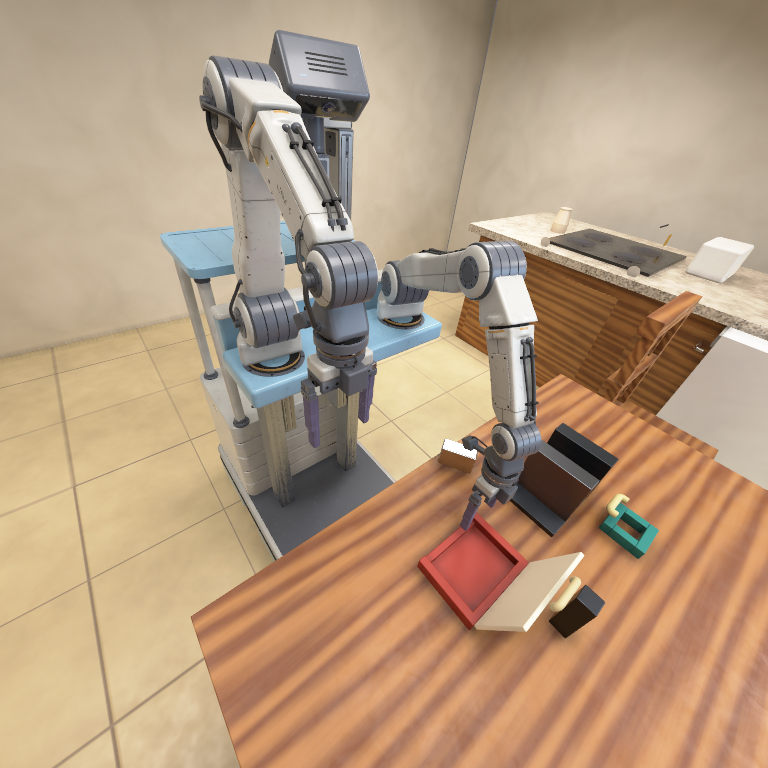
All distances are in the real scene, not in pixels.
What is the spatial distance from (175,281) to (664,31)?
380.9 cm

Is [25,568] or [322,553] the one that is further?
[25,568]

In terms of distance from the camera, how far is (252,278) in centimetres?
59.9

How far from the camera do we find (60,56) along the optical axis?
1724 mm

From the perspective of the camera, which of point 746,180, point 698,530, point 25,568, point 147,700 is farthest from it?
point 746,180

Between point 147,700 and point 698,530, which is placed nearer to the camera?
point 698,530

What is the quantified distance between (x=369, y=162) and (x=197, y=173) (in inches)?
57.73

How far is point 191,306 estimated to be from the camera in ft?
3.61

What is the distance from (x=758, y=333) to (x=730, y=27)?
81.79 inches

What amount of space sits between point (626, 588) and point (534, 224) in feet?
8.24

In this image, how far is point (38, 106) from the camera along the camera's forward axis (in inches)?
69.47

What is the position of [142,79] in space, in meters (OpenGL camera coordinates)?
(-1.371, 1.729, -1.940)

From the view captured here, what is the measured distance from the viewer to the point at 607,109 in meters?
2.64

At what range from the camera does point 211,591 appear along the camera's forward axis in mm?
1301

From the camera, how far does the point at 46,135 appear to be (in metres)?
1.83

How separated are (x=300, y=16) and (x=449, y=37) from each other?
55.67 inches

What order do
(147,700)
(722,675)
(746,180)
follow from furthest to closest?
(746,180) > (147,700) > (722,675)

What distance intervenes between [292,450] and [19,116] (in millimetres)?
2242

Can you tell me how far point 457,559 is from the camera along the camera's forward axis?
709mm

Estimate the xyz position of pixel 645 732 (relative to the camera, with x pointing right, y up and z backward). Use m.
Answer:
(0.410, -0.547, -0.536)

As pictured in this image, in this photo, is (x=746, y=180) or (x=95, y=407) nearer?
(x=95, y=407)

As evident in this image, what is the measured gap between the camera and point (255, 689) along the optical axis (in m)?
0.53

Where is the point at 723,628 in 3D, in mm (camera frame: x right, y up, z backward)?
(657, -473, -661)
